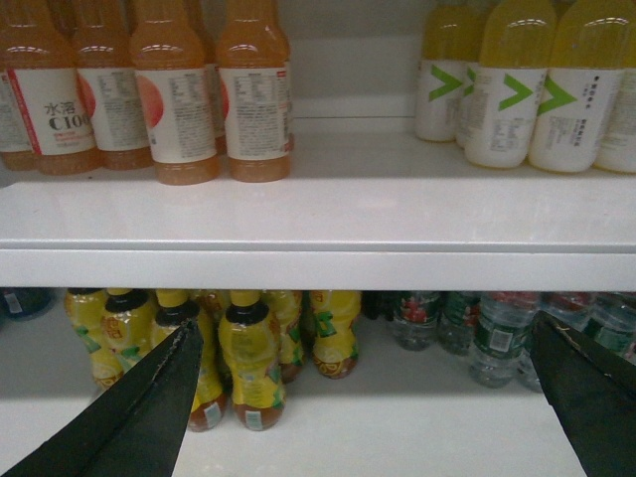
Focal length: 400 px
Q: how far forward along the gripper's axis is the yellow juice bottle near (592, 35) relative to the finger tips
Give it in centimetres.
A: 32.9
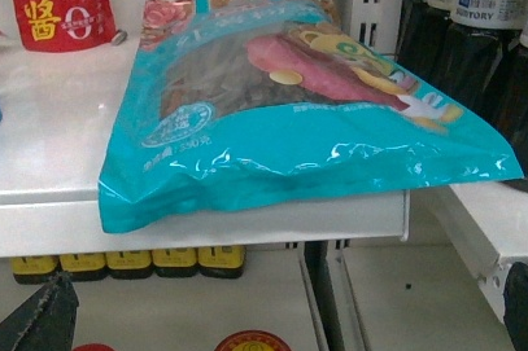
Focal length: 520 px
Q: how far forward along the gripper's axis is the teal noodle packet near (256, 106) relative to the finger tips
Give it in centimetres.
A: 18.6
